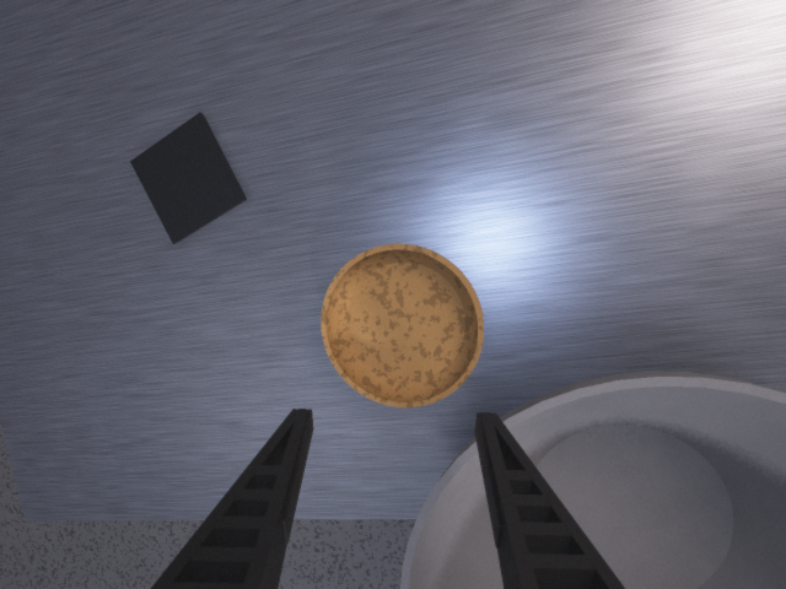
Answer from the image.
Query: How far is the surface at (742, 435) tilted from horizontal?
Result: About 53°.
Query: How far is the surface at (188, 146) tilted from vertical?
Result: About 90°.
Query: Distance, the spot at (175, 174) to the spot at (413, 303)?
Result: About 132 mm.
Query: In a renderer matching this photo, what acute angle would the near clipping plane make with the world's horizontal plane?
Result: About 16°.
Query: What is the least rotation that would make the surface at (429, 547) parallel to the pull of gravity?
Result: About 19°.
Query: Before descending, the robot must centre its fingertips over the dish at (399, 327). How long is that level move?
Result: About 19 mm.
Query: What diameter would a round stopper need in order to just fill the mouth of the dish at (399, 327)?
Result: About 66 mm.
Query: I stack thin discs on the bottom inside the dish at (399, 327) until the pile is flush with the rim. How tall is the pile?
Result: About 11 mm.
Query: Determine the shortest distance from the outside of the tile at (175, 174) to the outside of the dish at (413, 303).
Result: About 60 mm.
